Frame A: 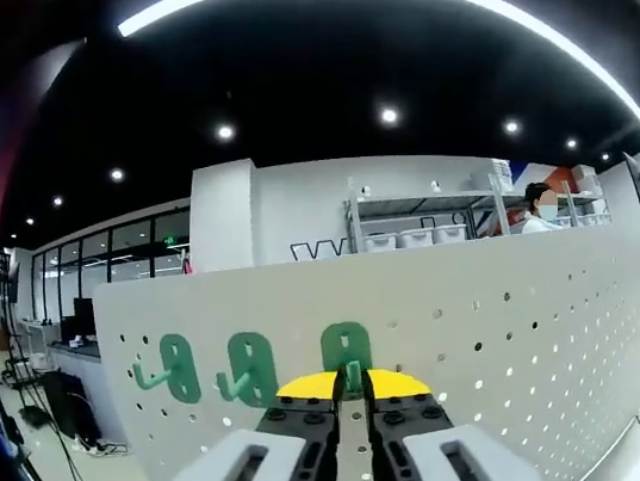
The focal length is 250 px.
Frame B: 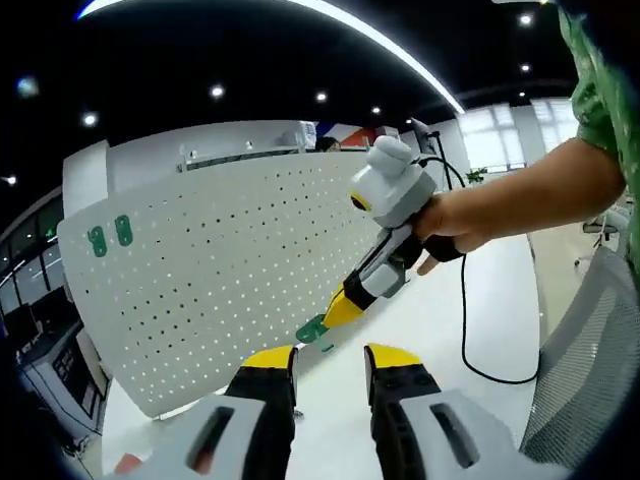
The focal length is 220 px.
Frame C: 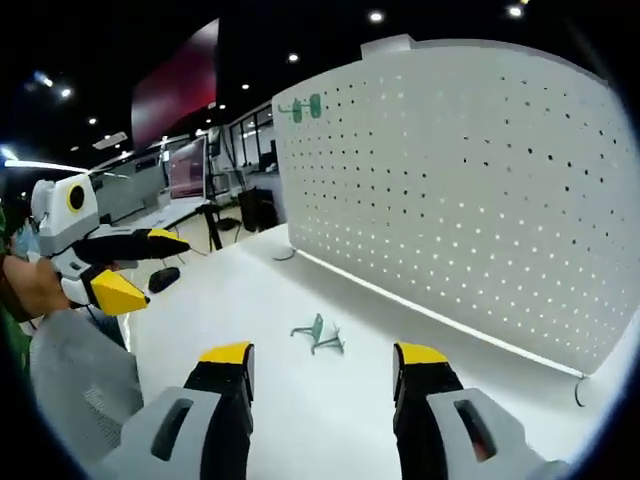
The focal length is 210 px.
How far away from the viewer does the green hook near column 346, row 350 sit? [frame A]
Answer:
Estimated at 12.1cm.
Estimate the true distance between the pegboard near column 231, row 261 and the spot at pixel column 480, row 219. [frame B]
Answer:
About 34.1cm, straight-line.
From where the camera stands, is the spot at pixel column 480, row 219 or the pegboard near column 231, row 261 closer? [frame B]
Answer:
Going with the spot at pixel column 480, row 219.
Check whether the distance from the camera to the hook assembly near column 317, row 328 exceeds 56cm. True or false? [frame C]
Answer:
False.
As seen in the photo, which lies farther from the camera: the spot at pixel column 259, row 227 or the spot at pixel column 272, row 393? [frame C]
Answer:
I think the spot at pixel column 259, row 227.
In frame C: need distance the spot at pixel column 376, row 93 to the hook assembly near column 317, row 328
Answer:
Around 32.7cm, point to point.
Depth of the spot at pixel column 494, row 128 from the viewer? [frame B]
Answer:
341.9cm from the camera.
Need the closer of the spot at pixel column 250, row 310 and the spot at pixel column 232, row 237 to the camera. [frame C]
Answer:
The spot at pixel column 250, row 310 is in front.
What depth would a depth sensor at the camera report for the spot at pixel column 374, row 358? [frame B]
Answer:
The depth is 8.6cm.
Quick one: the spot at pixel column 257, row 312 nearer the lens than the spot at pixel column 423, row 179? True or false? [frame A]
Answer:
True.
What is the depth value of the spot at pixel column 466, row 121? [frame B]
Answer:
Maybe 401.9cm.
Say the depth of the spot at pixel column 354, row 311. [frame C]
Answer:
That's 31.8cm.
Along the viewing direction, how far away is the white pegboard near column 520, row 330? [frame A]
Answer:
Somewhere near 11.6cm.
